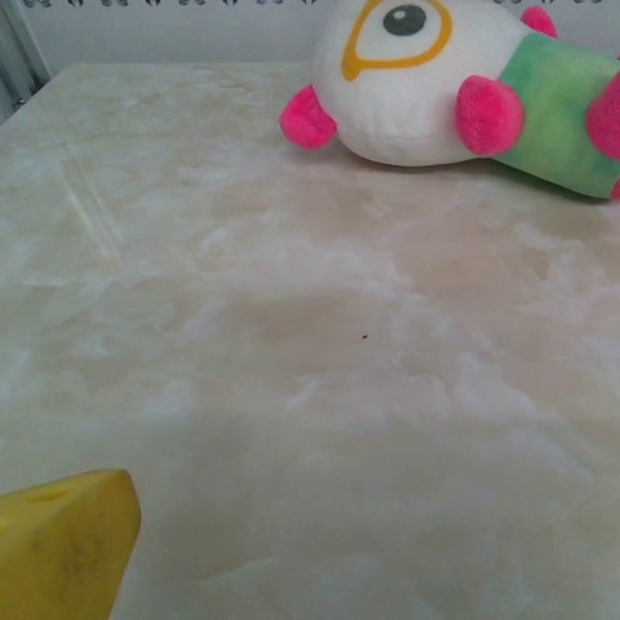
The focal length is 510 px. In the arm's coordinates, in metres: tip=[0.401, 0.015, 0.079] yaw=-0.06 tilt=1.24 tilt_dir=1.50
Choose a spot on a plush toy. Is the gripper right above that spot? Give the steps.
Plush toy: at (425, 83)
Where the gripper would land: (383, 604)
Offset right in the image: about 0.016 m
Offset up in the image: about 0.194 m
Image right, in the arm's axes = (cos(yaw), sin(yaw)) = (cos(-0.06), sin(-0.06)) = (0.998, -0.060)
Image up, in the arm's axes = (-sin(yaw), cos(yaw)) = (0.060, 0.998)
Move = offset right * image right + offset up * image up = 0.016 * (0.998, -0.060) + 0.194 * (0.060, 0.998) = (0.028, 0.193) m
Target = tip + move = (0.401, 0.015) + (0.028, 0.193) = (0.429, 0.208) m
Length of the move = sqrt(0.028^2 + 0.193^2) = 0.195 m
Lined up (within 0.02 m)? 0.195 >= 0.02, so no
